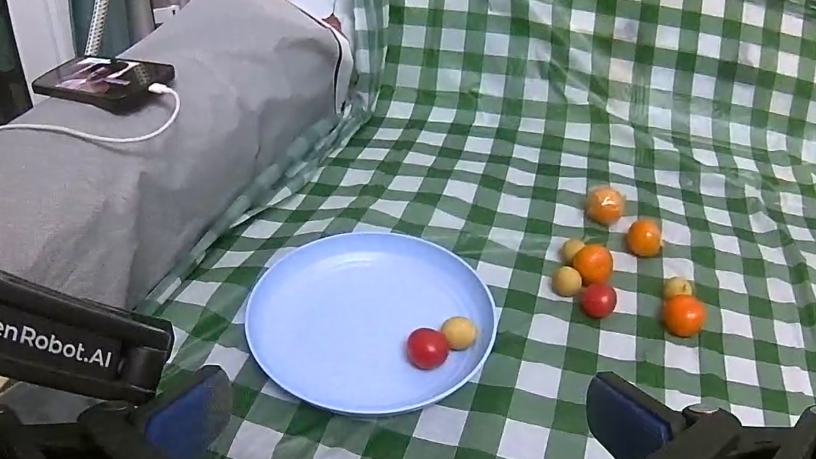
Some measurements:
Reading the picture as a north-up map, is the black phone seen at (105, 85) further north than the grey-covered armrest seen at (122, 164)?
yes
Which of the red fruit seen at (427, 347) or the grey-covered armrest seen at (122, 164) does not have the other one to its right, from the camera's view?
the red fruit
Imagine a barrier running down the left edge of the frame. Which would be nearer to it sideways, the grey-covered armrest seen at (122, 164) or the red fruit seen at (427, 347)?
the grey-covered armrest
